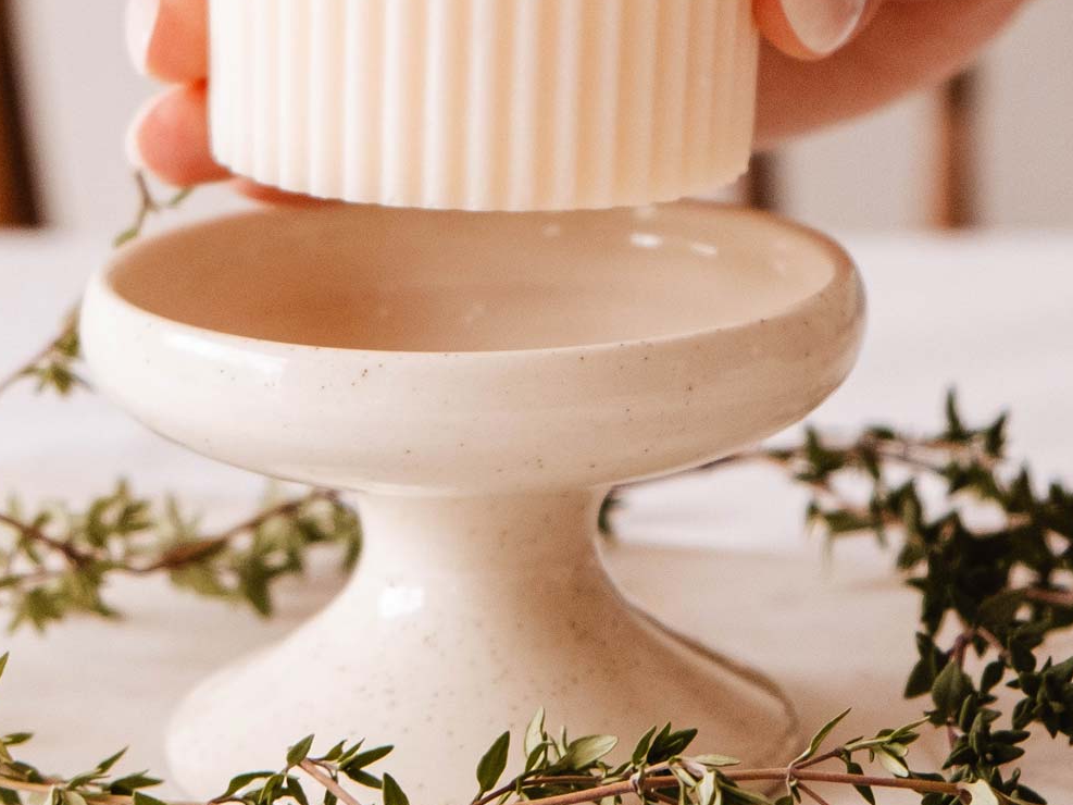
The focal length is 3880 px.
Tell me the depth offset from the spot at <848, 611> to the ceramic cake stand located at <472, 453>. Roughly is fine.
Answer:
Approx. -11 centimetres
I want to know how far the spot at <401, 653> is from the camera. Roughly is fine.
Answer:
Approx. 57 centimetres
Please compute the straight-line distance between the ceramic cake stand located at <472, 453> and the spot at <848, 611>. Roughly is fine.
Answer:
Approx. 13 centimetres
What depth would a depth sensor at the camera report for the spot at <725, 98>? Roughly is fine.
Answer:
Approx. 57 centimetres
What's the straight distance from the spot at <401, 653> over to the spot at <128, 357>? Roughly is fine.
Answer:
Approx. 6 centimetres
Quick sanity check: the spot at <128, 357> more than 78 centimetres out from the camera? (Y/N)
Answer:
N
